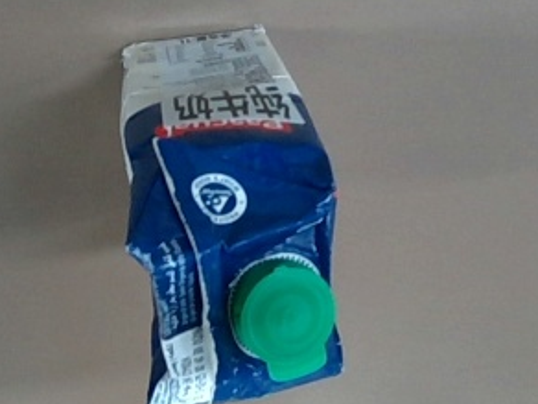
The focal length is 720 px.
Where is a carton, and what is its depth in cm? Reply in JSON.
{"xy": [225, 224], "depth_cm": 21.5}
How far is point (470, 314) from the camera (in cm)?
47.8
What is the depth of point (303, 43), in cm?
38.5
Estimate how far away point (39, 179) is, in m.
0.402
